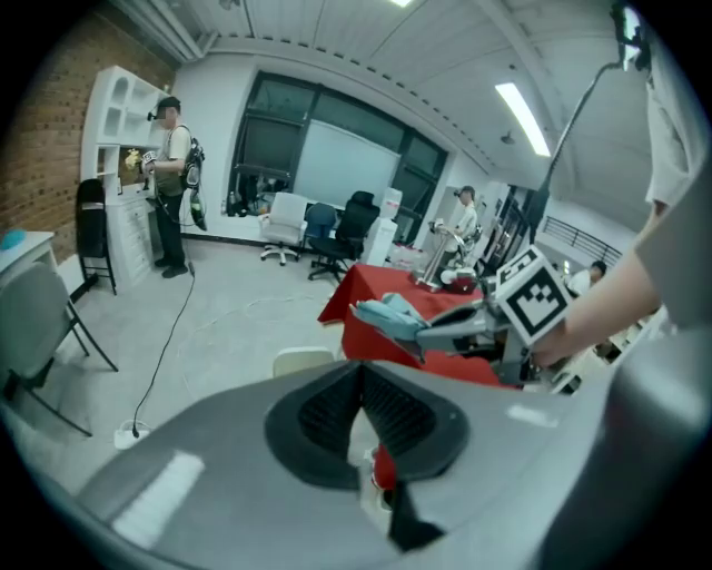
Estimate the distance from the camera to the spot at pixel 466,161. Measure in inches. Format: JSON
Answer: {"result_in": 104.1}
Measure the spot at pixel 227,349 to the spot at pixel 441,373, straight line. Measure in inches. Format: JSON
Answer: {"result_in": 46.9}
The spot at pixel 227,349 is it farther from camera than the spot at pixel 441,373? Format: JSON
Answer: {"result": true}
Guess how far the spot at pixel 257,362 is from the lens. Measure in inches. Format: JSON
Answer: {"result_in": 35.0}
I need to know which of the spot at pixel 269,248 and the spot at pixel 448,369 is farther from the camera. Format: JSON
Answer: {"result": "spot at pixel 269,248"}
